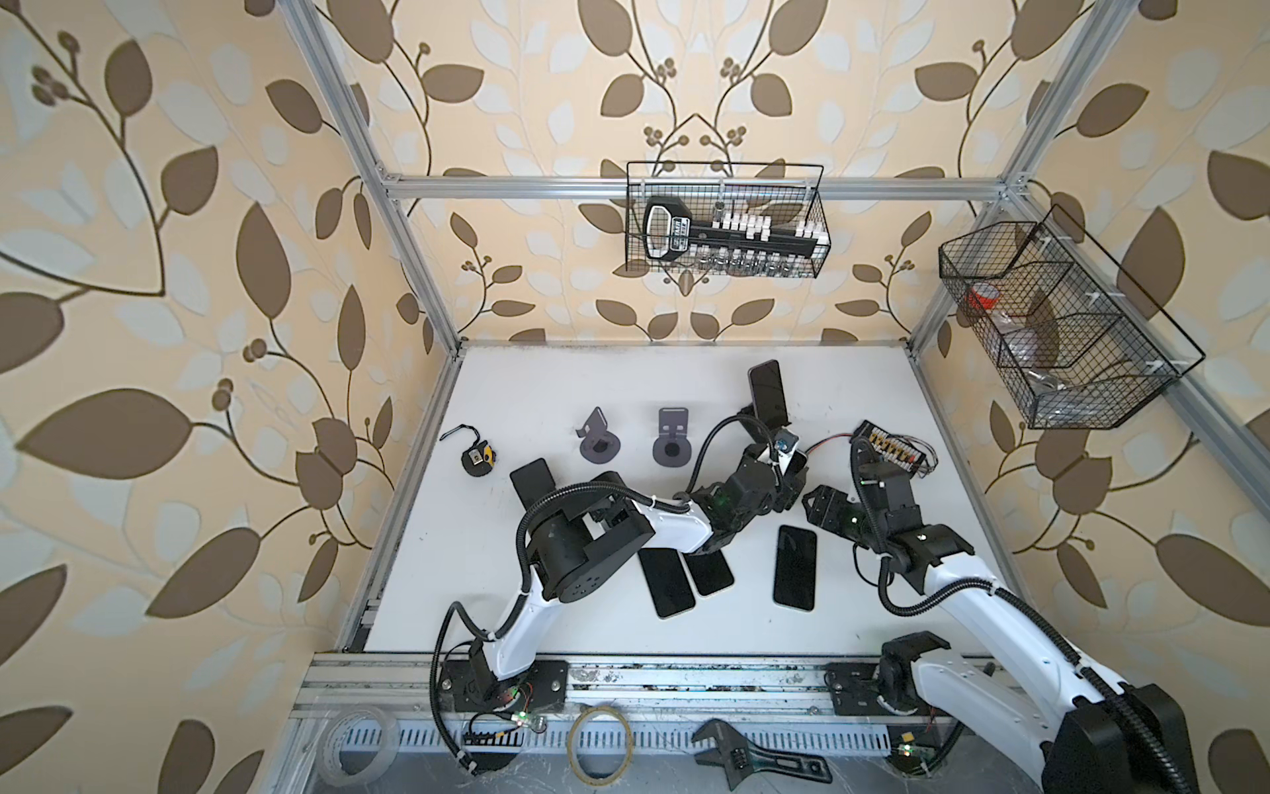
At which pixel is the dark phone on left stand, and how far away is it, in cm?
(663, 567), 86.7 cm
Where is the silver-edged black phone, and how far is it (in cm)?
(711, 572), 85.5 cm
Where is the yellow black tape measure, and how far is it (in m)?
(483, 456), 0.988 m
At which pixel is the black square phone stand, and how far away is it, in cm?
(533, 480), 88.1 cm
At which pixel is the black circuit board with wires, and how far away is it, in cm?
(912, 451), 101.2 cm
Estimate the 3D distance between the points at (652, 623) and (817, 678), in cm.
27.3
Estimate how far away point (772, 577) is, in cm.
86.0
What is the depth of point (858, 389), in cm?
115.4
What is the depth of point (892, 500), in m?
0.64
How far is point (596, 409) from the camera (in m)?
0.97
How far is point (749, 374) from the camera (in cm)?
95.7
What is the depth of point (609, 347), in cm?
123.4
